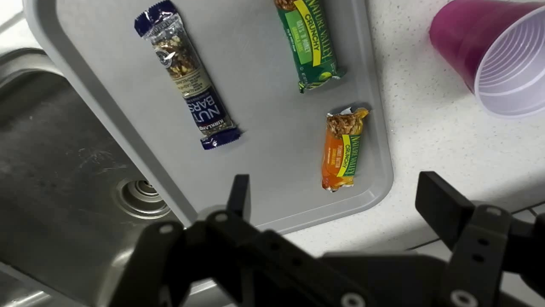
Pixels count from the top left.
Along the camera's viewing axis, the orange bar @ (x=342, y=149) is 38.1 cm out.
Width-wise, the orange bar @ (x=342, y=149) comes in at 4.3 cm.
